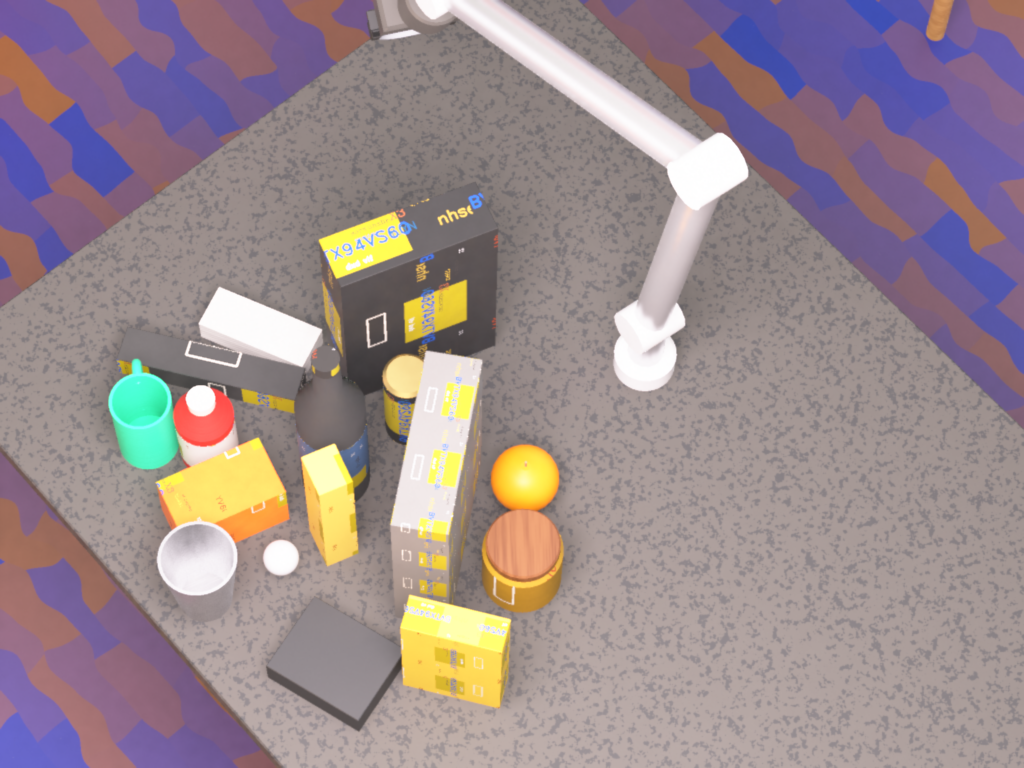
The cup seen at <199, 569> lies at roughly 3.22 metres from the camera.
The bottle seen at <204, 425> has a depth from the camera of 3.19 metres.
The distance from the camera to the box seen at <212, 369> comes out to 3.30 metres.
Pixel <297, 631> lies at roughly 3.17 metres from the camera.
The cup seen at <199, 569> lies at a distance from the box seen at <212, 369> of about 0.23 metres.
